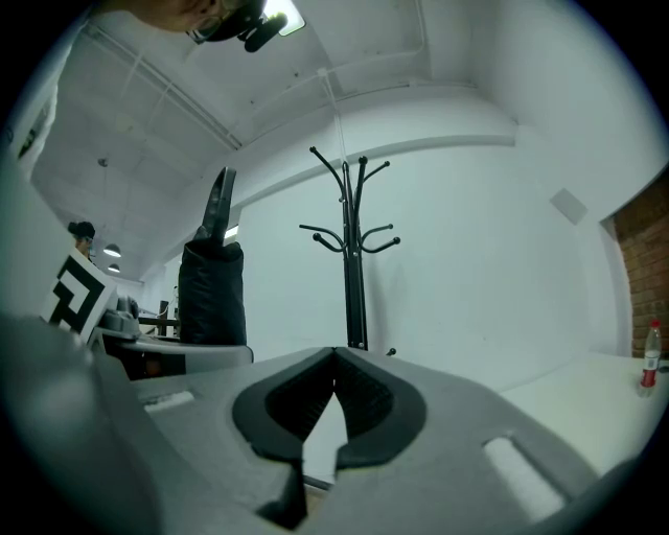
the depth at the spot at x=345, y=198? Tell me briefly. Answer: About 51.8 centimetres.
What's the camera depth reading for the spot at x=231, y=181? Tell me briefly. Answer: Roughly 14.1 centimetres from the viewpoint.
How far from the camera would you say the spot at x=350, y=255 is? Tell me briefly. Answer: It's 45.4 centimetres away.
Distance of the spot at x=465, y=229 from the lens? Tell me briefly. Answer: Approximately 62.7 centimetres.
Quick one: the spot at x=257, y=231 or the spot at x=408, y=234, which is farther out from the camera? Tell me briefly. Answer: The spot at x=257, y=231 is deeper.
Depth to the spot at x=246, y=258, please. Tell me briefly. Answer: Looks like 112.7 centimetres.
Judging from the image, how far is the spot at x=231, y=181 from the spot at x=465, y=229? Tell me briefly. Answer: Around 89.3 centimetres.
